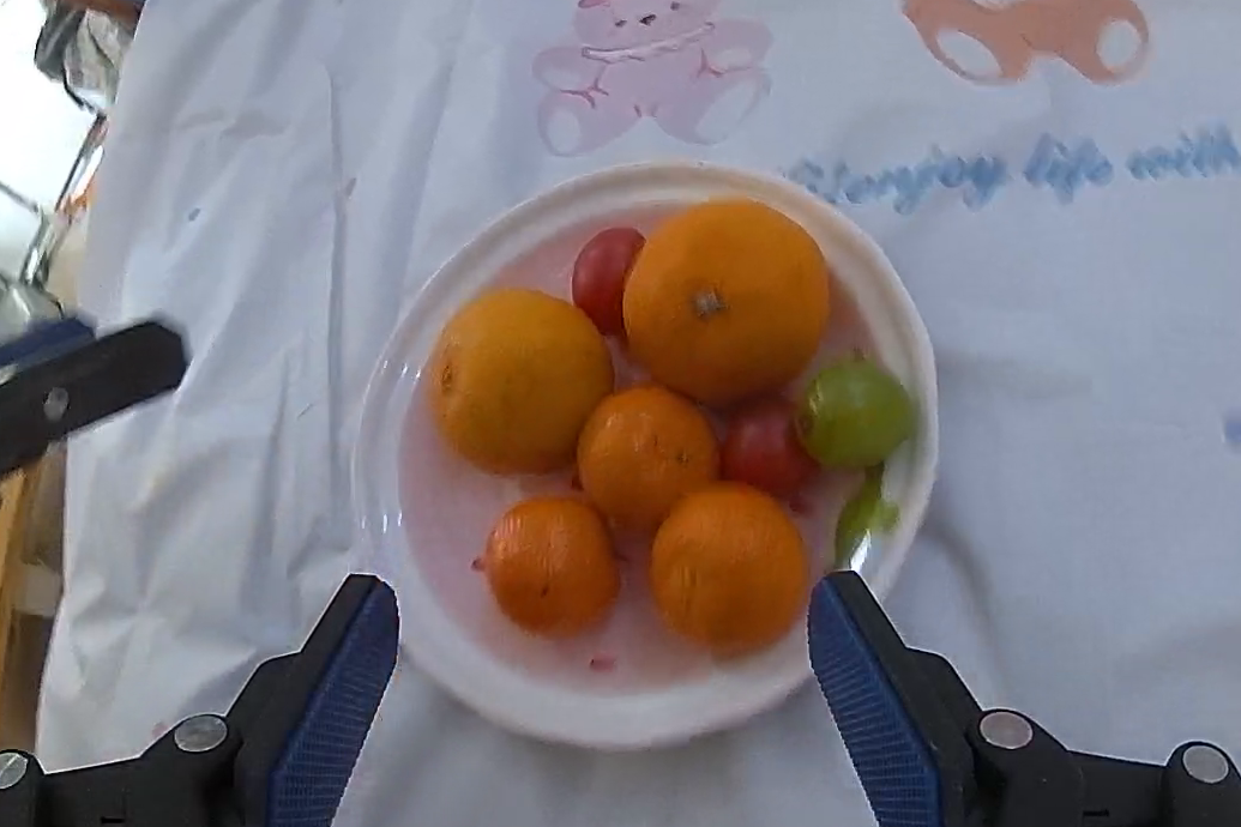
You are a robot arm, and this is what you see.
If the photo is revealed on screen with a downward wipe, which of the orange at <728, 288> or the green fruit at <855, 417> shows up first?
the orange
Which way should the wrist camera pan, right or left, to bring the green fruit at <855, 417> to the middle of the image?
right
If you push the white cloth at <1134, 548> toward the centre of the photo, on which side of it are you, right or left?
right
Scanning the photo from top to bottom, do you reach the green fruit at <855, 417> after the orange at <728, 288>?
yes
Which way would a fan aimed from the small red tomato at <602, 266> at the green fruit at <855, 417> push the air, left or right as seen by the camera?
right
